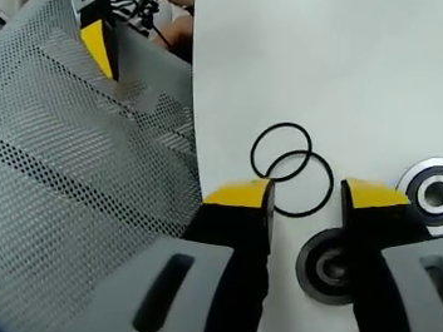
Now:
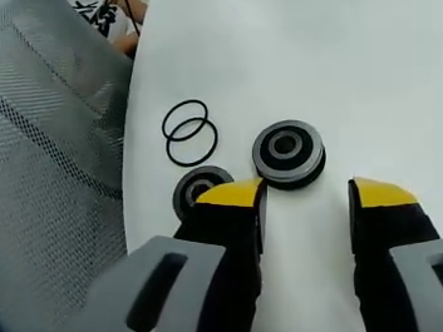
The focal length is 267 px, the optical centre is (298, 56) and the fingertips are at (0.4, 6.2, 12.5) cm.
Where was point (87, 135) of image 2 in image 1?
[150, 170]
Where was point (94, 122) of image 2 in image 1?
[156, 149]
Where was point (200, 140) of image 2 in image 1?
[310, 181]
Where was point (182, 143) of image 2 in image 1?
[287, 183]
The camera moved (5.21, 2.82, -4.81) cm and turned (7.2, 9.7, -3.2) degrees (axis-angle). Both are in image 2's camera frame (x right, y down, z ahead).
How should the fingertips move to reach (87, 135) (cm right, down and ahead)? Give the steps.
Same point in image 1: (150, 170)
Lens distortion: large, but it mostly cancels out here
Corrected for the turn = (150, 170) rotated by (-7.2, -9.7, 3.2) degrees = (62, 219)
Parallax in y = 219 − 135 = 84 px
Pixels from centre = 219 − 56 = 163 px
Depth = (focal length × move down − pixels from centre × move ahead) ÷ parallax = (267 × 2.82 − 163 × (-4.81)) ÷ 84 = (752.94 − (-784.03)) ÷ 84 = 1536.97 ÷ 84 = 18.3 cm
Right of the camera ≈ -19.8 cm
Down from the camera ≈ 7.4 cm
Offset = (right, down, depth) − fingertips = (-19.8, 7.4, 18.3) − (0.4, 6.2, 12.5) = (-20.2, 1.2, 5.8) cm
Between the fingers? no
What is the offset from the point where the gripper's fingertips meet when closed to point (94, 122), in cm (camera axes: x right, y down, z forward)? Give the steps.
Same point in image 1: (156, 149)
Lens distortion: large, but it mostly cancels out here
Corrected for the turn = (156, 149) rotated by (-7.2, -9.7, 3.2) degrees = (74, 192)
Parallax in y = 192 − 122 = 70 px
Pixels from centre = 192 − 56 = 136 px
Depth = (focal length × move down − pixels from centre × move ahead) ÷ parallax = (267 × 2.82 − 136 × (-4.81)) ÷ 70 = (752.94 − (-654.16)) ÷ 70 = 1407.1 ÷ 70 = 20.1 cm
Right of the camera ≈ -20.2 cm
Down from the camera ≈ 6.5 cm
Offset = (right, down, depth) − fingertips = (-20.2, 6.5, 20.1) − (0.4, 6.2, 12.5) = (-20.6, 0.3, 7.6) cm
Between the fingers? no
